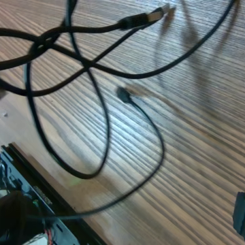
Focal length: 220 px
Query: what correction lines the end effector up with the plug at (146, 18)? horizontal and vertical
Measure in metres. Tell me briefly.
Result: 0.010 m right and 0.073 m up.
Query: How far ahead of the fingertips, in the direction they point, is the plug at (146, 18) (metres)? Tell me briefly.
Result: Around 0.131 m forward.
